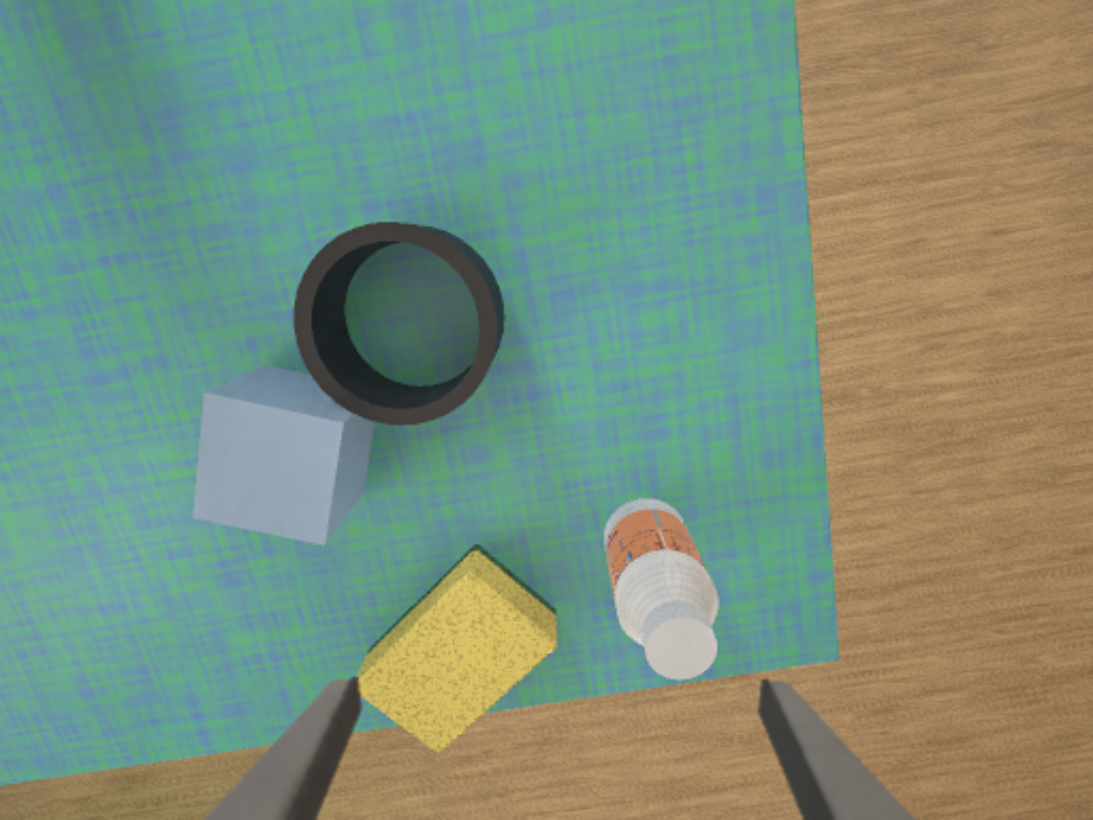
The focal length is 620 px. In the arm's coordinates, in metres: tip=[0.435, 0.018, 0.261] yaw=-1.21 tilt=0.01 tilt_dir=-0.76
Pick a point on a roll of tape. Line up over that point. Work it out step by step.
Roll of tape: pixel (340, 351)
Spot straight below the gripper: (552, 398)
Offset right in the picture ≈ -0.106 m
Offset up in the picture ≈ 0.029 m
Picture right, in the arm's axes = (cos(yaw), sin(yaw)) = (cos(-1.21), sin(-1.21)) = (0.353, -0.936)
Picture up, in the arm's axes = (-sin(yaw), cos(yaw)) = (0.936, 0.353)
Move = offset right × picture right + offset up × picture up = -0.106 × (0.353, -0.936) + 0.029 × (0.936, 0.353) = (-0.010, 0.109) m
New position = tip + move = (0.435, 0.018) + (-0.010, 0.109) = (0.425, 0.127) m
Distance to move = √((-0.010)² + 0.109²) = 0.109 m
Lined up before moving (within 0.02 m)? 0.109 ≥ 0.02, so no
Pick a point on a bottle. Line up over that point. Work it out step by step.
Bottle: pixel (662, 588)
Spot straight below the gripper: (552, 398)
Offset right in the picture ≈ 0.048 m
Offset up in the picture ≈ -0.065 m
Picture right, in the arm's axes = (cos(yaw), sin(yaw)) = (cos(-1.21), sin(-1.21)) = (0.353, -0.936)
Picture up, in the arm's axes = (-sin(yaw), cos(yaw)) = (0.936, 0.353)
Move = offset right × picture right + offset up × picture up = 0.048 × (0.353, -0.936) + (-0.065) × (0.936, 0.353) = (-0.044, -0.068) m
New position = tip + move = (0.435, 0.018) + (-0.044, -0.068) = (0.391, -0.050) m
Distance to move = √((-0.044)² + (-0.068)²) = 0.081 m
Lined up before moving (within 0.02 m)? 0.081 ≥ 0.02, so no
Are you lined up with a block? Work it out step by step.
Block: pixel (280, 455)
Spot straight below the gripper: (552, 398)
Offset right in the picture ≈ -0.124 m
Offset up in the picture ≈ -0.011 m
Picture right, in the arm's axes = (cos(yaw), sin(yaw)) = (cos(-1.21), sin(-1.21)) = (0.353, -0.936)
Picture up, in the arm's axes = (-sin(yaw), cos(yaw)) = (0.936, 0.353)
Move = offset right × picture right + offset up × picture up = -0.124 × (0.353, -0.936) + (-0.011) × (0.936, 0.353) = (-0.054, 0.112) m
New position = tip + move = (0.435, 0.018) + (-0.054, 0.112) = (0.381, 0.130) m
Distance to move = √((-0.054)² + 0.112²) = 0.124 m
Lined up (within 0.02 m)? 0.124 ≥ 0.02, so no
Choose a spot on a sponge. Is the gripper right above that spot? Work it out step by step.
Sponge: pixel (457, 650)
Spot straight below the gripper: (552, 398)
Offset right in the picture ≈ -0.052 m
Offset up in the picture ≈ -0.133 m
Picture right, in the arm's axes = (cos(yaw), sin(yaw)) = (cos(-1.21), sin(-1.21)) = (0.353, -0.936)
Picture up, in the arm's axes = (-sin(yaw), cos(yaw)) = (0.936, 0.353)
Move = offset right × picture right + offset up × picture up = -0.052 × (0.353, -0.936) + (-0.133) × (0.936, 0.353) = (-0.143, 0.002) m
New position = tip + move = (0.435, 0.018) + (-0.143, 0.002) = (0.292, 0.020) m
Distance to move = √((-0.143)² + 0.002²) = 0.143 m
Lined up (within 0.02 m)? 0.143 ≥ 0.02, so no
